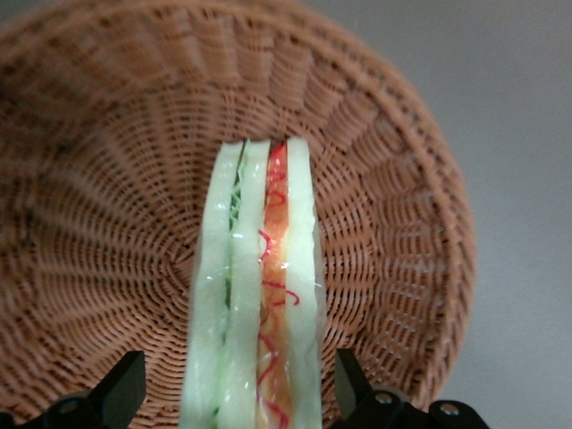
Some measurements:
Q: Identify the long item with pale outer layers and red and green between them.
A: It is a sandwich, seen from its filled side.
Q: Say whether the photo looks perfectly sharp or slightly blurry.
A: Slightly blurry
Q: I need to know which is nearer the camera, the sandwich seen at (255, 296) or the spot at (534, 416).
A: The sandwich seen at (255, 296).
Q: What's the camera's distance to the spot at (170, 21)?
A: 159 millimetres.
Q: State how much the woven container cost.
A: Can't tell from the photo
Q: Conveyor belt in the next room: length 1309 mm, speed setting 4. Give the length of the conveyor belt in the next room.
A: 1309 mm
